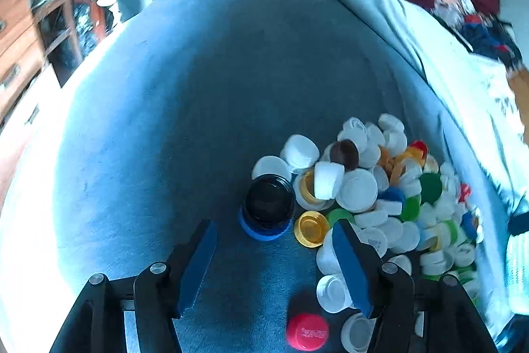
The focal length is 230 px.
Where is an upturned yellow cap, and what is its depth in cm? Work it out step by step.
Pixel: (311, 229)
Endpoints: (302, 245), (318, 212)
Apparent span = √((318 − 302)² + (245 − 212)²) = 37 px
Physical span ≈ 3.0 cm
Depth = focal length × physical span / apparent span = 230 × 3.0 / 37 = 18.6 cm
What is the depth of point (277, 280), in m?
0.150
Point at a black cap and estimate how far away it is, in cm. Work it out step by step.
Pixel: (270, 201)
Endpoints: (267, 231), (270, 174)
Apparent span = √((270 − 267)² + (231 − 174)²) = 57 px
Physical span ≈ 4.2 cm
Depth = focal length × physical span / apparent span = 230 × 4.2 / 57 = 16.9 cm
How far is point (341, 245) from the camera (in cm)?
9.8
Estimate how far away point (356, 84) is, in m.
0.328
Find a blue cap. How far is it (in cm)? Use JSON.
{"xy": [261, 230], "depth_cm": 15.5}
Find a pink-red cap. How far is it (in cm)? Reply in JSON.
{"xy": [306, 331], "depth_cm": 12.9}
